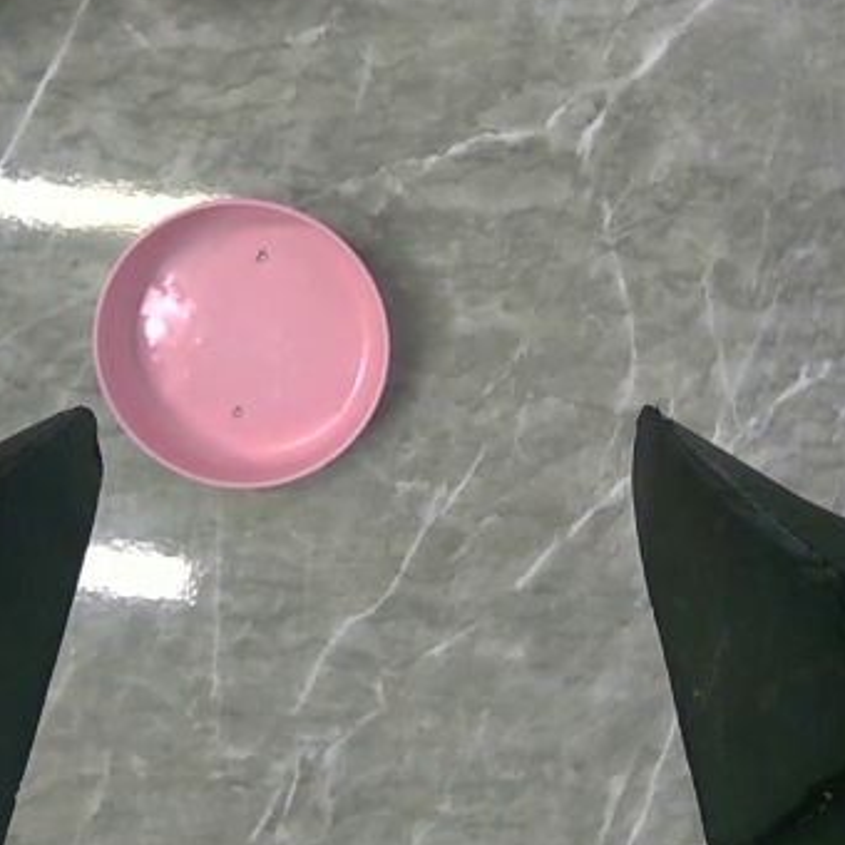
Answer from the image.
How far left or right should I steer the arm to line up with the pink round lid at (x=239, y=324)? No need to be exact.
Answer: About 6 cm to the left.
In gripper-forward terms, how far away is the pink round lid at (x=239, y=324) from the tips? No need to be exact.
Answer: It's 17 cm.
